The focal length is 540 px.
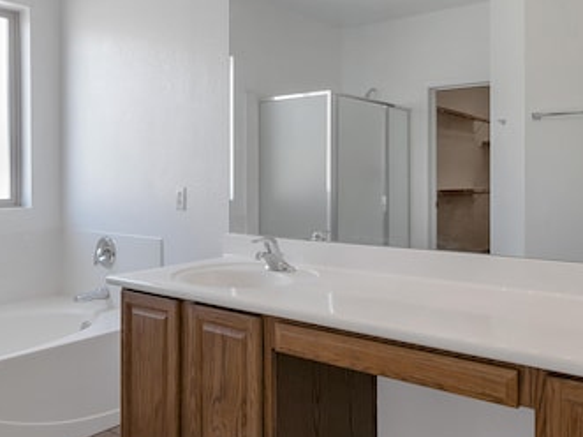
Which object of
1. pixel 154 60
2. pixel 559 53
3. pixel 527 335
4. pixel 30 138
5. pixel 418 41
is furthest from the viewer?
pixel 30 138

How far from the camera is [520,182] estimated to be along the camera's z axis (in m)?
1.58

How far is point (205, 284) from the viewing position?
2.03 m

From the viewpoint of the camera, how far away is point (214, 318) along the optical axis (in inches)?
66.6

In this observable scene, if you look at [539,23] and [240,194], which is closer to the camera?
[539,23]

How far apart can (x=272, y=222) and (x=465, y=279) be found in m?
0.91

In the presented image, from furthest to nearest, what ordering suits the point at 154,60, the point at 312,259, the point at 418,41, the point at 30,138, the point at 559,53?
the point at 30,138, the point at 154,60, the point at 312,259, the point at 418,41, the point at 559,53

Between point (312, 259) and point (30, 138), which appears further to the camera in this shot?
point (30, 138)

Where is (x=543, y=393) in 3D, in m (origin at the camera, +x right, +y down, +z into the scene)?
(0.50, 0.35, 1.02)

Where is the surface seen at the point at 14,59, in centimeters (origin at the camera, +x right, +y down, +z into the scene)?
(-159, -94, 338)

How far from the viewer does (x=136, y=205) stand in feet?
9.66

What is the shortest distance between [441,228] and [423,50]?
2.06ft

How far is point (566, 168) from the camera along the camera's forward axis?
4.86 feet

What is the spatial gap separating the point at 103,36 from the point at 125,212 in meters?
0.98

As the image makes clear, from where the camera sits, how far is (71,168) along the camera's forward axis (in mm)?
3382

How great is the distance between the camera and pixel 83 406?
2.59 m

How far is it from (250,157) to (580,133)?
4.48 ft

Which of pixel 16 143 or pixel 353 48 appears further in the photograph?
pixel 16 143

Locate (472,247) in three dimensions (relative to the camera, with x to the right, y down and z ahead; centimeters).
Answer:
(60, 10, 170)

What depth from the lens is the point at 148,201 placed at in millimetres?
2879

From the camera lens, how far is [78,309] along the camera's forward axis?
10.6 ft

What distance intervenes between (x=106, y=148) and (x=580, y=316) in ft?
8.50

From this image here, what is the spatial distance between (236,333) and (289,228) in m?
0.72
